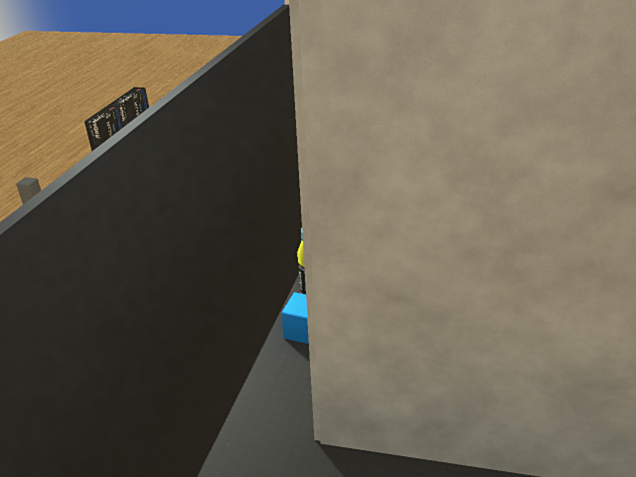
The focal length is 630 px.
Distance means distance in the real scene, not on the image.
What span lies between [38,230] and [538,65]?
24.15 inches

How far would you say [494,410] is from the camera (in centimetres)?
58.8

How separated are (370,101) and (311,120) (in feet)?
0.15

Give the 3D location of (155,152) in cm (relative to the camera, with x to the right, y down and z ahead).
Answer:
(-26.9, -14.2, 102.4)

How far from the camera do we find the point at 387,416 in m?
0.62

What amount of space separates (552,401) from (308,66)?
365 millimetres

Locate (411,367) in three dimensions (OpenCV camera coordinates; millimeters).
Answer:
(86, 118, 578)

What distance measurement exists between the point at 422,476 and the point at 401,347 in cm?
15.3

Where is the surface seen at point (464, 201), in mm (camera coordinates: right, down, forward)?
(110, -28, 476)

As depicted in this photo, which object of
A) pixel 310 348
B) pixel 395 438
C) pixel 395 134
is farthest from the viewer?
pixel 395 438

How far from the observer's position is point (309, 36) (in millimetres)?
430

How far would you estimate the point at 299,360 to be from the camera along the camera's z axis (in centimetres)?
76.7

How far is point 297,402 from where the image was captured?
710 millimetres

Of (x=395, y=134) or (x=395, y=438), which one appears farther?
(x=395, y=438)

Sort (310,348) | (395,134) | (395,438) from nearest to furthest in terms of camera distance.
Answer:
1. (395,134)
2. (310,348)
3. (395,438)

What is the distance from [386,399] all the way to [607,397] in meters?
0.19

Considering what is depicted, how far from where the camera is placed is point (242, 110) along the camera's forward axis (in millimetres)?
1369

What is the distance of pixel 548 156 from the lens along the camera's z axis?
0.45m

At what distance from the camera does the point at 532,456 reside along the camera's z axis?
61.1 cm

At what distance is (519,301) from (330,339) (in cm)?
16.9

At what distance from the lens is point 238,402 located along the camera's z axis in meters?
0.71
